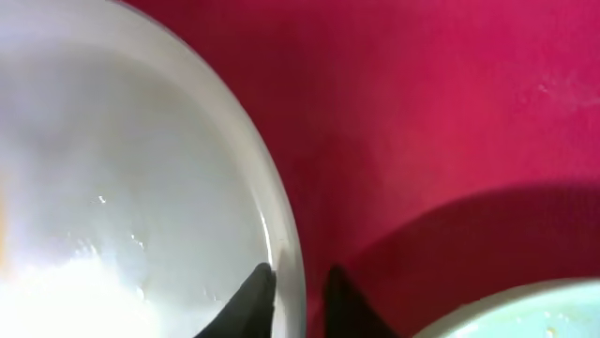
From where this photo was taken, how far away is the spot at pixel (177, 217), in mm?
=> Estimated at 104 mm.
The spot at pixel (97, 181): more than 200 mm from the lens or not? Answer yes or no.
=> No
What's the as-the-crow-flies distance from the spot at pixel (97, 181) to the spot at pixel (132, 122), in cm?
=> That's roughly 2.5 cm.
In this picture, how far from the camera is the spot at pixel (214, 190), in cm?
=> That's 10.2 cm.
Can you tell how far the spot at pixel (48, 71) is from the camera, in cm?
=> It's about 10.6 cm away.
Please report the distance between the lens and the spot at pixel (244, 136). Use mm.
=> Estimated at 101 mm.
